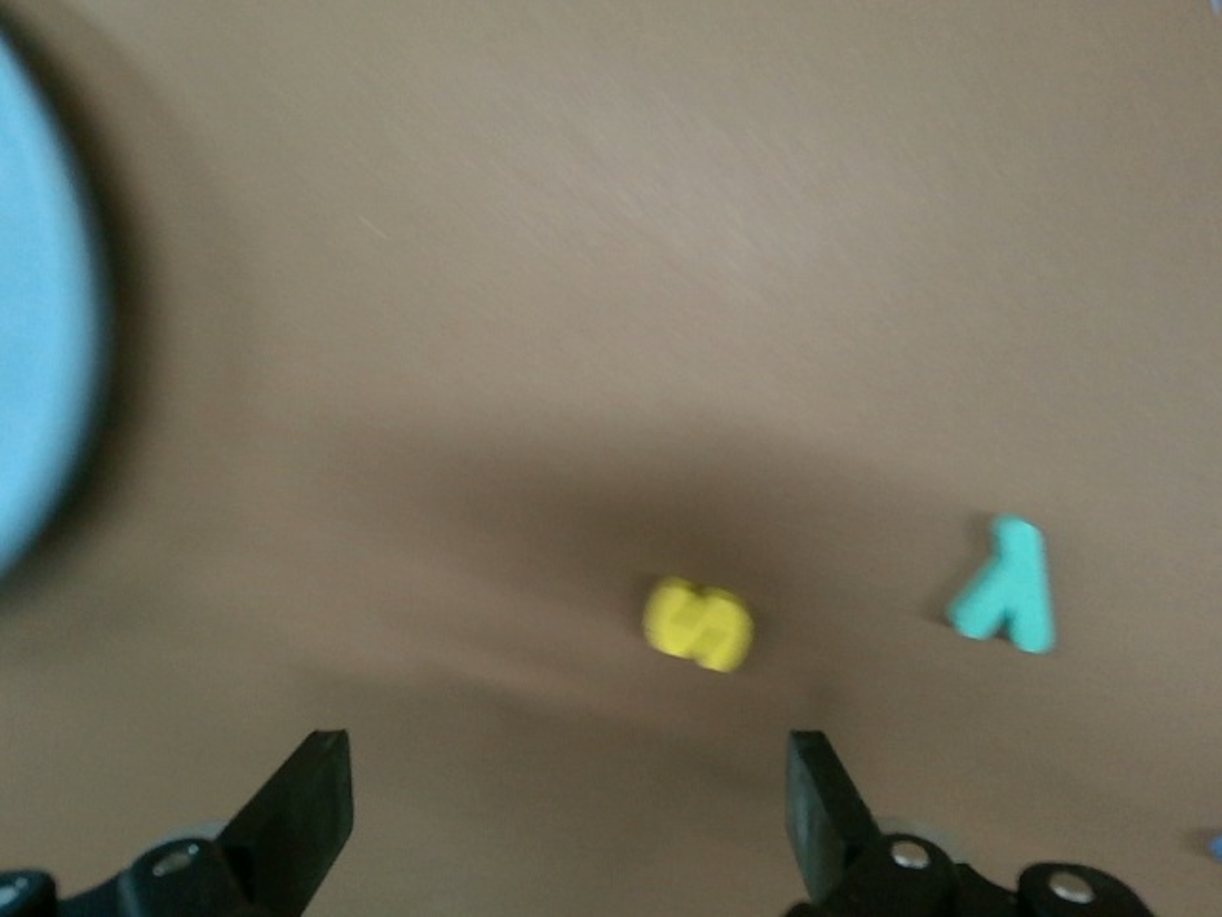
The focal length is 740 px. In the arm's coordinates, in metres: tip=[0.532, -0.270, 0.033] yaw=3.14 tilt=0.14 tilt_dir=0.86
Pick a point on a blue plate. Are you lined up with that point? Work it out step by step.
Blue plate: pixel (52, 291)
Where the gripper would land: (591, 667)
Gap right in the picture ≈ -0.119 m
Gap up in the picture ≈ 0.103 m
Picture right, in the arm's axes = (cos(yaw), sin(yaw)) = (cos(3.14), sin(3.14)) = (-1.000, 0.002)
Picture up, in the arm's axes = (-sin(yaw), cos(yaw)) = (-0.002, -1.000)
Move = gap right × picture right + gap up × picture up = -0.119 × (-1.000, 0.002) + 0.103 × (-0.002, -1.000) = (0.119, -0.103) m
Goal = tip + move = (0.532, -0.270) + (0.119, -0.103) = (0.651, -0.373) m
Length of the move = √(0.119² + (-0.103)²) = 0.157 m
Lined up (within 0.02 m)? 0.157 ≥ 0.02, so no
